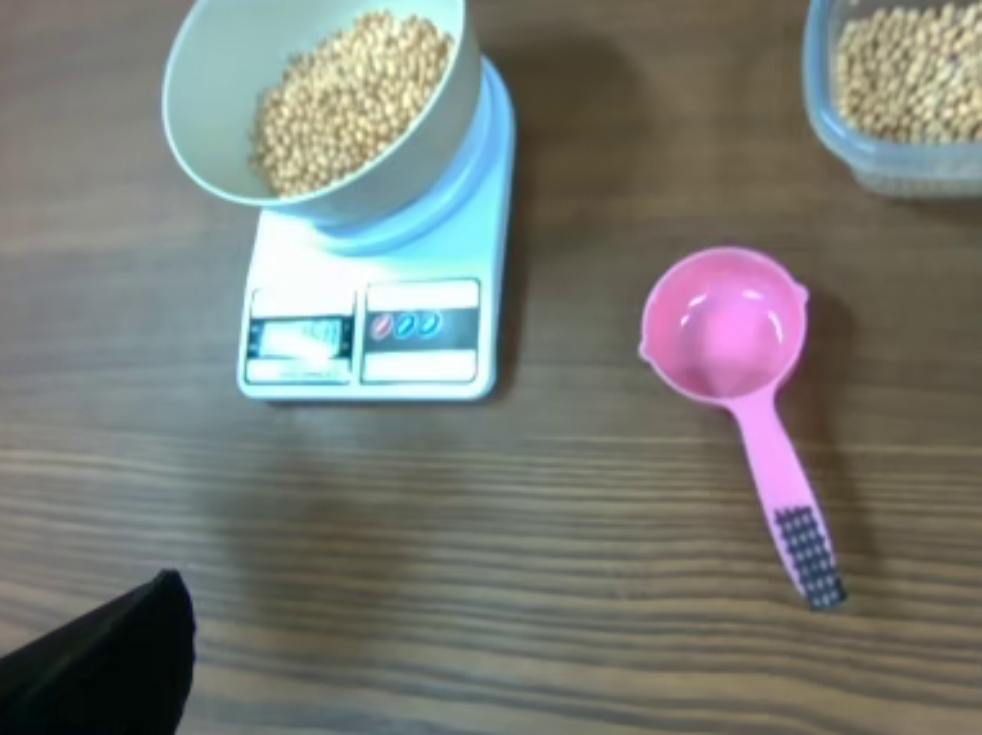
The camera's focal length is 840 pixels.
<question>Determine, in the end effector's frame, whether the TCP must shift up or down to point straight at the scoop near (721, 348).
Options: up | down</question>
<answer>down</answer>
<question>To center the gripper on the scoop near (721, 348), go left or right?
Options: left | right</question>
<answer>right</answer>
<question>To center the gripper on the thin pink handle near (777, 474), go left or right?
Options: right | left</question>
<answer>right</answer>
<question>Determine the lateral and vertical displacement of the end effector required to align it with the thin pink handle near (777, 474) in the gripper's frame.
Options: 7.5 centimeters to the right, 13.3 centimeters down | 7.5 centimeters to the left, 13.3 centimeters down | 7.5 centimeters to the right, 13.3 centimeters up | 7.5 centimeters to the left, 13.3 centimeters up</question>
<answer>7.5 centimeters to the right, 13.3 centimeters down</answer>
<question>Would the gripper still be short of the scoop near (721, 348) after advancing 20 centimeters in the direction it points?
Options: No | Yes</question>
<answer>Yes</answer>
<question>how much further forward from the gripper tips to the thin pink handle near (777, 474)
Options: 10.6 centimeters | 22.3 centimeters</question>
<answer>22.3 centimeters</answer>
